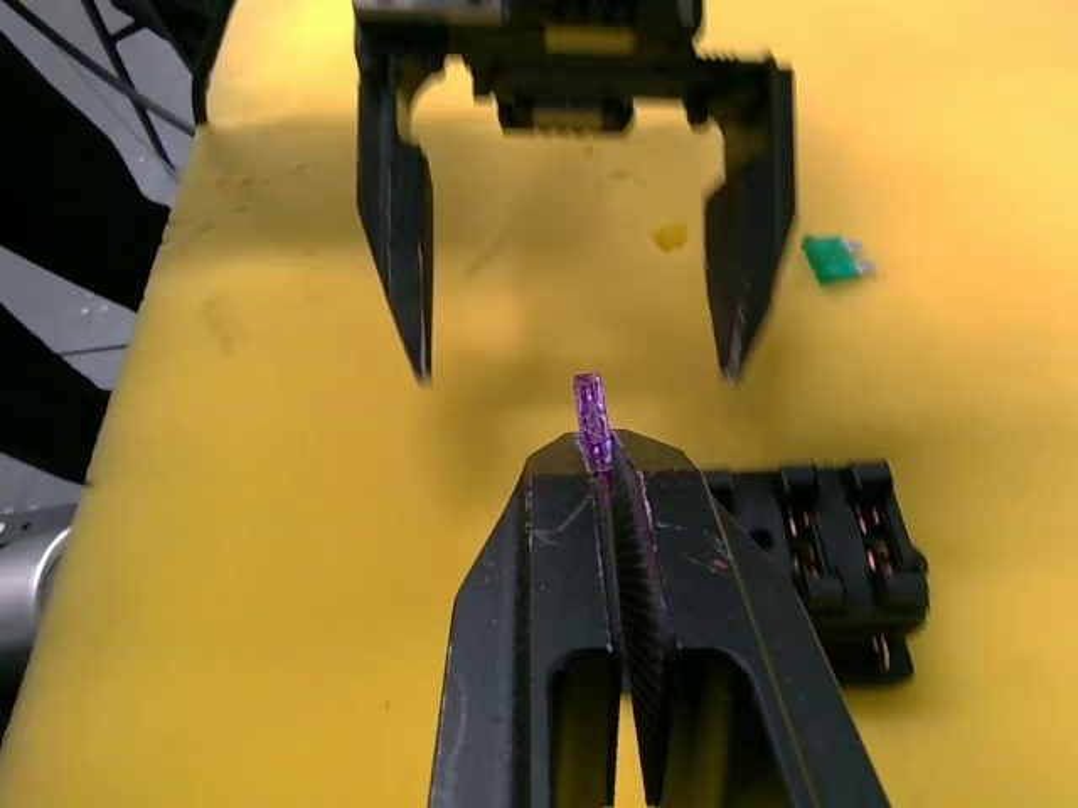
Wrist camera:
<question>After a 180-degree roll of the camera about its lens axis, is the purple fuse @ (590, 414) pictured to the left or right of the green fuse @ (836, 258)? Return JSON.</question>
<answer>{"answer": "right"}</answer>
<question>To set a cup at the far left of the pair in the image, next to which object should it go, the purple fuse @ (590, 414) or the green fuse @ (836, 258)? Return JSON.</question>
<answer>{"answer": "the purple fuse"}</answer>
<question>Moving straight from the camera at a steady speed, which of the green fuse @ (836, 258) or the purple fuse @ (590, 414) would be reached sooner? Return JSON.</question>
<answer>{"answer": "the purple fuse"}</answer>
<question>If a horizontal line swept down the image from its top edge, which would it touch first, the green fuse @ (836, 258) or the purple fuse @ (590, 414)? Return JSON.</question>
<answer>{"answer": "the green fuse"}</answer>
